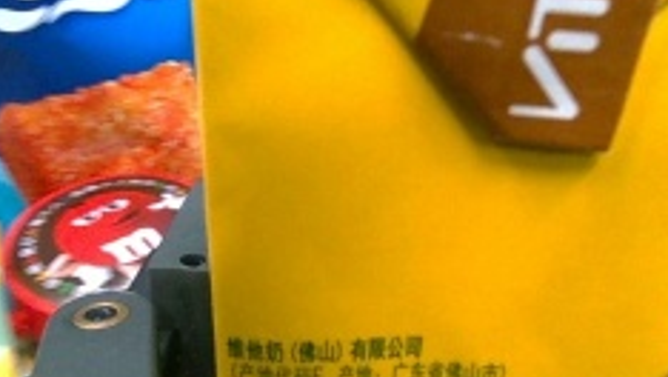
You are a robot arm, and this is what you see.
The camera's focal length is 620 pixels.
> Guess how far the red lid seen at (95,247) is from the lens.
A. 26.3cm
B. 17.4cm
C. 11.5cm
B
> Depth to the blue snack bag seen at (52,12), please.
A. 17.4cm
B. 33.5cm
A
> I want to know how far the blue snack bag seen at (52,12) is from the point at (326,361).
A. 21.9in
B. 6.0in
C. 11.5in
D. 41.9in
B
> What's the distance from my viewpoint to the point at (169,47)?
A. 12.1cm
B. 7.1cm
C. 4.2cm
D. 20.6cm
D
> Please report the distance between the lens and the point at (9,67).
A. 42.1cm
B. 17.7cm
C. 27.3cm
B
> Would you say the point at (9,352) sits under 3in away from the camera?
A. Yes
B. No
B
